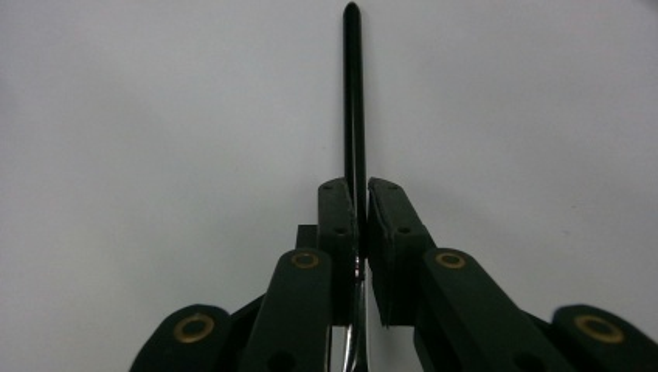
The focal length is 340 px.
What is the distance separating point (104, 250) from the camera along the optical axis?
4.89 inches

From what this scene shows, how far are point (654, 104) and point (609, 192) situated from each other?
38mm

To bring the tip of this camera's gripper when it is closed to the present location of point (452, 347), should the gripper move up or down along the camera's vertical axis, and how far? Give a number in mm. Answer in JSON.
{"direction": "down", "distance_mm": 19}

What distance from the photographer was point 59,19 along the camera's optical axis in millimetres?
150

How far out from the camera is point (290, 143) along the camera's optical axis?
0.128 meters

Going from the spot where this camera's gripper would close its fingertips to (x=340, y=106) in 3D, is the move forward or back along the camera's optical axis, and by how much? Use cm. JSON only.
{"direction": "forward", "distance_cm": 1.8}

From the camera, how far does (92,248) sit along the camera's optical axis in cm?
12.5

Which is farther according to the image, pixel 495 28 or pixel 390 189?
pixel 495 28

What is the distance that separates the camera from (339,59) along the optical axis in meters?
0.135

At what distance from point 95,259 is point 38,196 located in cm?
3.7

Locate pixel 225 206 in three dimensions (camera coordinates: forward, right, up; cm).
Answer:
(12.5, -3.8, -0.8)

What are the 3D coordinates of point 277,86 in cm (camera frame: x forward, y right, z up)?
(13.5, -2.0, 4.0)

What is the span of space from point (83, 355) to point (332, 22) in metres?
0.156

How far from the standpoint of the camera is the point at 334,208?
85mm

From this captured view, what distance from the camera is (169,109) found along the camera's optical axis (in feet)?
0.446

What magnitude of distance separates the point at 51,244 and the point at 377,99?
135 millimetres

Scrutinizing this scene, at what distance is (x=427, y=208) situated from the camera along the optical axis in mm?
119

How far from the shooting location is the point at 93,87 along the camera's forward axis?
141mm

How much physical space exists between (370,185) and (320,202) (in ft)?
0.062

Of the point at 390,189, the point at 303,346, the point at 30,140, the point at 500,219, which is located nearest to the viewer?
the point at 303,346

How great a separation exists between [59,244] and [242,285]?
0.073 metres

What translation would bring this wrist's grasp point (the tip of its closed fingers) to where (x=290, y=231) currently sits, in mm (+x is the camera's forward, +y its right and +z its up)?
(8, -22, -8)

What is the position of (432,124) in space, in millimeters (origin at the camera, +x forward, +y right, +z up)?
(126, 39, 23)

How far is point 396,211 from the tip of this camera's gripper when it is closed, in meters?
0.029

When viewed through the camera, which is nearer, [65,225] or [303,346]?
[303,346]

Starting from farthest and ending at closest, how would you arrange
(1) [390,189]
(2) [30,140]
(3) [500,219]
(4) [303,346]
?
1. (2) [30,140]
2. (3) [500,219]
3. (1) [390,189]
4. (4) [303,346]

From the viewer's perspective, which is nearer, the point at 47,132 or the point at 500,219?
the point at 500,219
